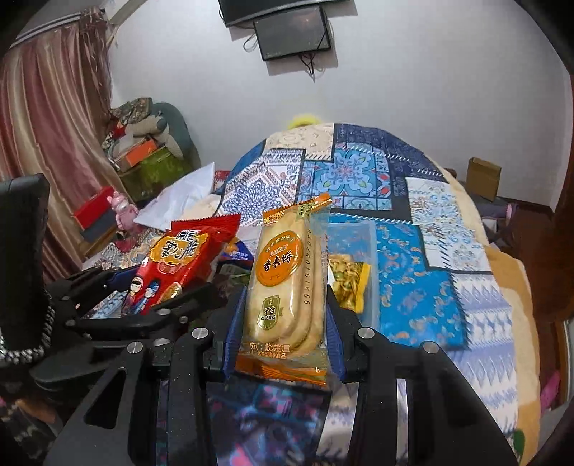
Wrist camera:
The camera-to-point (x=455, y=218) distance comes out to 0.32 m.
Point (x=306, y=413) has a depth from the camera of 0.15 m.
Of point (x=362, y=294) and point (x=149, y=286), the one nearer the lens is point (x=149, y=286).
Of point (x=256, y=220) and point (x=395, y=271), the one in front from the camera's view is point (x=395, y=271).
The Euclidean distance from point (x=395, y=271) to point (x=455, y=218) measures 0.21 m.
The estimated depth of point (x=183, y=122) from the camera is 1.38 m.
